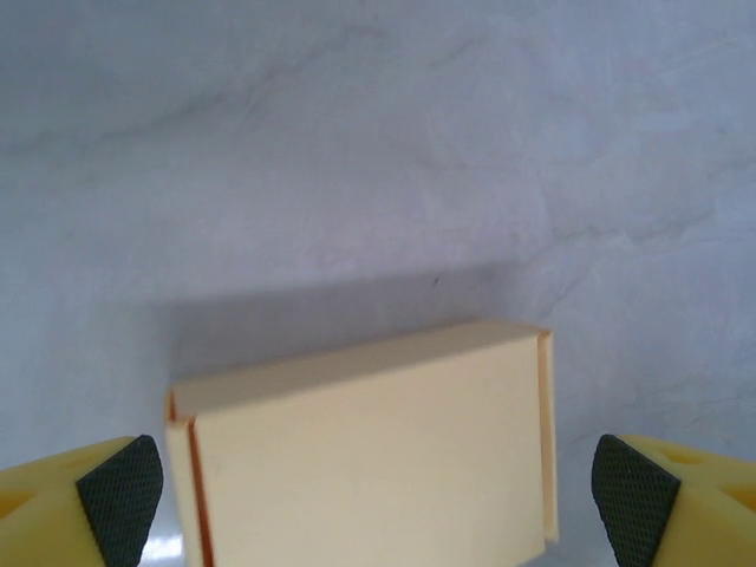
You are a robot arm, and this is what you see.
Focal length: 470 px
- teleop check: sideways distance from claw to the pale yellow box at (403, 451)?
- right: 1.1 cm
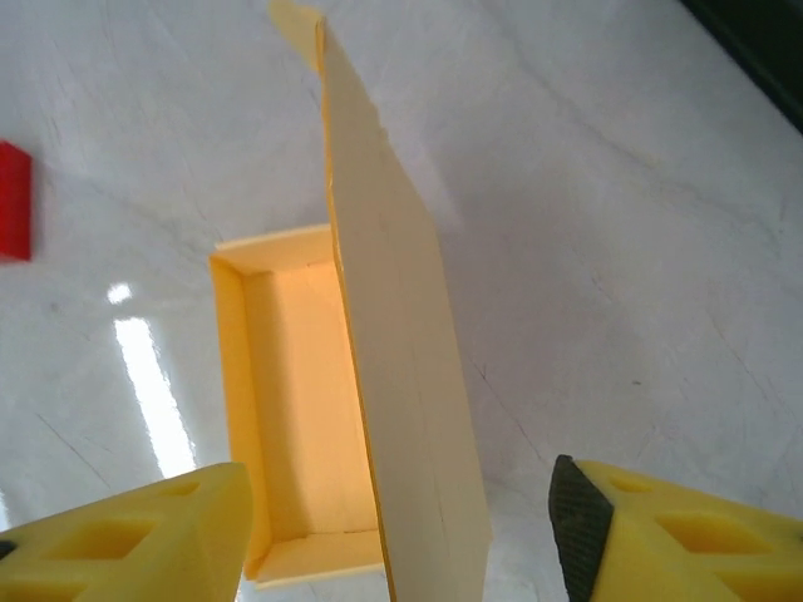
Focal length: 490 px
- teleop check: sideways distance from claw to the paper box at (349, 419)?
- left: 2.6 cm
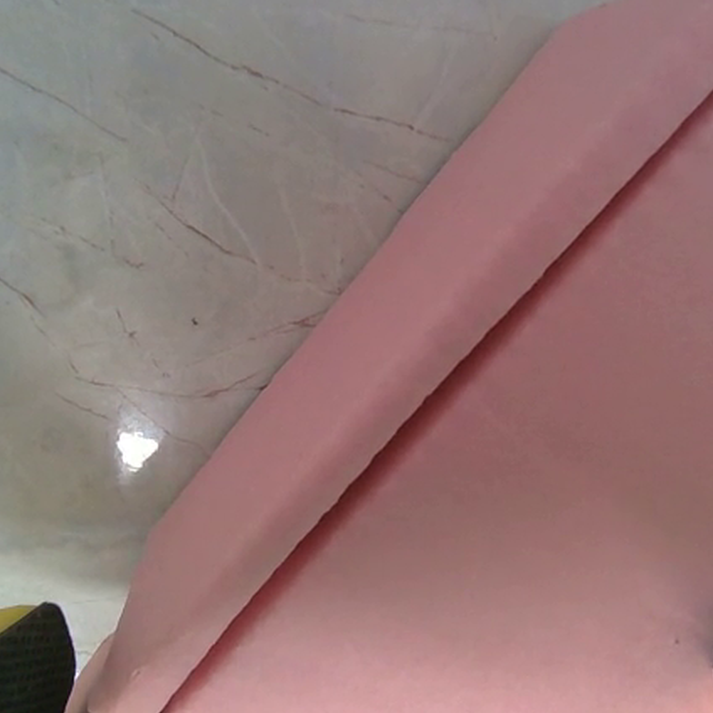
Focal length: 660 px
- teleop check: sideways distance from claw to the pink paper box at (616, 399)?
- right: 2.5 cm
